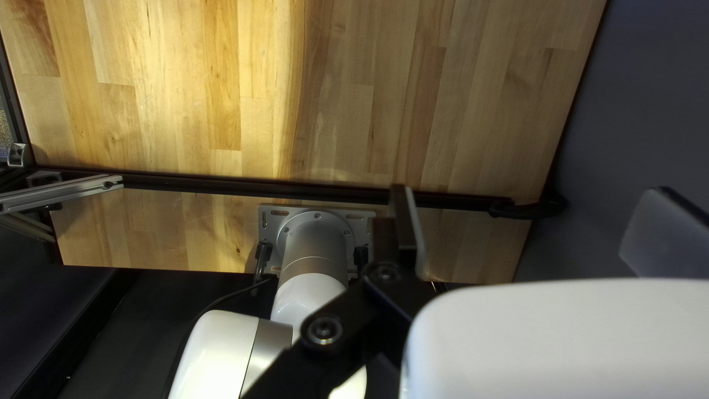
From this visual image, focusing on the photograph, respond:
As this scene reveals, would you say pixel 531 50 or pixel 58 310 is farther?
pixel 58 310

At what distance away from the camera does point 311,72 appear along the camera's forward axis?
534 mm

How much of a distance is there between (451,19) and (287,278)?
0.396m

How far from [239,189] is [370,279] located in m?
0.516

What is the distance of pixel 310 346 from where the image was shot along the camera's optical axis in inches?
3.51

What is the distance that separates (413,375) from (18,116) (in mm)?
679

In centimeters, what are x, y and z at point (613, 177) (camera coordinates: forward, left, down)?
(50.2, -33.3, -3.5)

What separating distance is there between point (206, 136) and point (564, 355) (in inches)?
22.41

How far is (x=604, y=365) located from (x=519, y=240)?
66.0 cm

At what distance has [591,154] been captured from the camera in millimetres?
542

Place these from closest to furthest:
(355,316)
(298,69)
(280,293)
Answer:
(355,316), (280,293), (298,69)

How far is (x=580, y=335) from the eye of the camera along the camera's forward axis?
0.067 m

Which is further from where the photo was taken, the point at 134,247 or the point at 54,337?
the point at 54,337

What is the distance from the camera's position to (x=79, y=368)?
0.789 m

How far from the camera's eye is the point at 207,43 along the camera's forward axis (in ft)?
1.673

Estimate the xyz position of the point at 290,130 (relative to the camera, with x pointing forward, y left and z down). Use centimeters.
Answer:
(56.6, 9.2, -10.7)

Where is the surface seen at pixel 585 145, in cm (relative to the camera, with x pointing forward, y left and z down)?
(55.5, -33.0, -8.3)

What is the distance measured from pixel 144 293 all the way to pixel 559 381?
1092 mm

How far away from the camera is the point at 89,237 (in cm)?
62.1

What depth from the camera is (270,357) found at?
0.356 meters

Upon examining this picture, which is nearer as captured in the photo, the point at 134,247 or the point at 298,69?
the point at 298,69

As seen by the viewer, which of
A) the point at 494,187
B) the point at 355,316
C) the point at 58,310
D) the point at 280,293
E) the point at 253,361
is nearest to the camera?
the point at 355,316

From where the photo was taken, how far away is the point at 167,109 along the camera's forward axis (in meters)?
0.542
